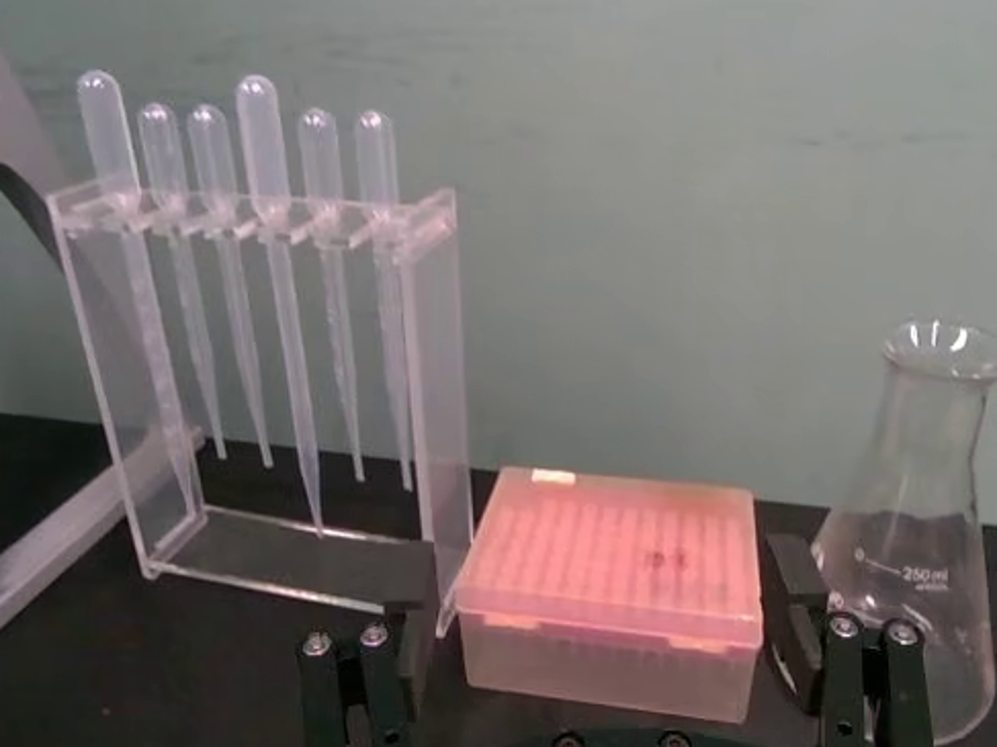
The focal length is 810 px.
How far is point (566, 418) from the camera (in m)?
0.792
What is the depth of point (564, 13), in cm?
63.5
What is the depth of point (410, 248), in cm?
29.1
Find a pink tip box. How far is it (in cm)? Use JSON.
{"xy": [617, 590], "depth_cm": 30.6}
